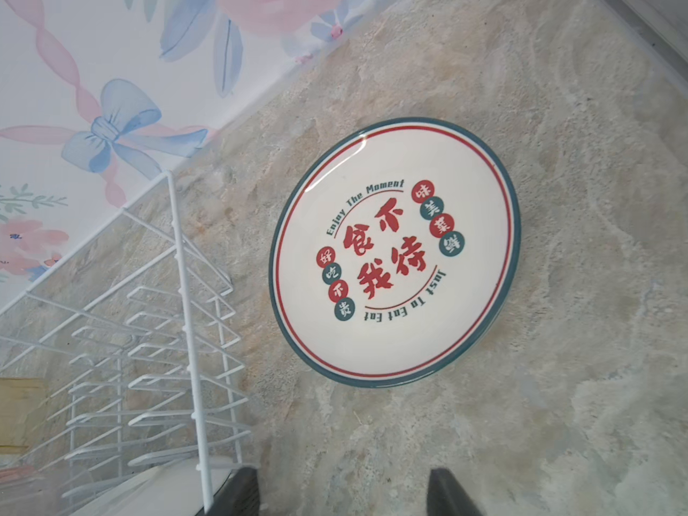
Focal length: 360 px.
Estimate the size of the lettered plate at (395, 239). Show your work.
Real span: about 19.4 cm
Opposite edges: (343, 383), (445, 122)
Span in the image = sqrt((445 - 343)^2 + (383 - 122)^2) = 280 px
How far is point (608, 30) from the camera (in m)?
0.259
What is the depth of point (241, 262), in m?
0.376
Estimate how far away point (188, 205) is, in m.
0.444
